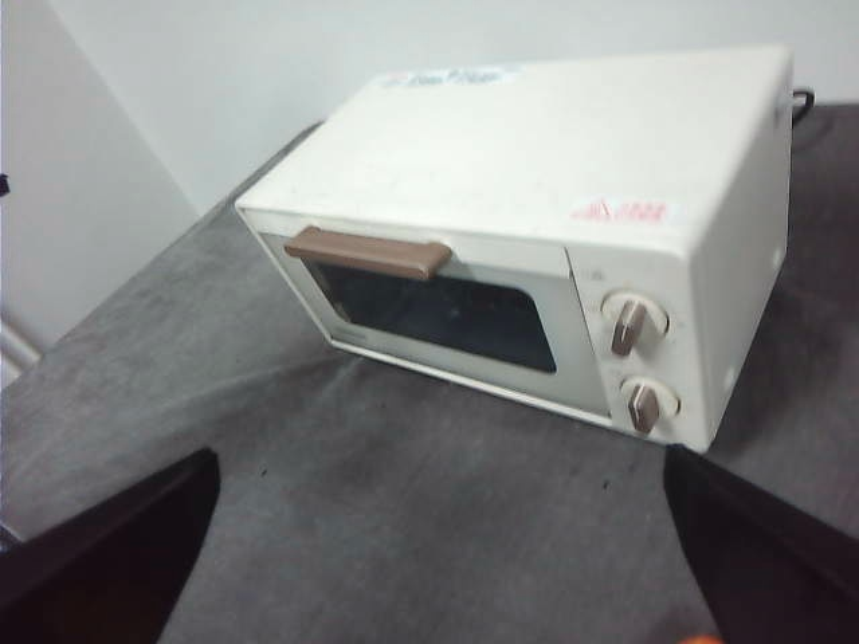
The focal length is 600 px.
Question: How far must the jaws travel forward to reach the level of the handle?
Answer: Around 26.5 centimetres.

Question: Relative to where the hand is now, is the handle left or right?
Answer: Left.

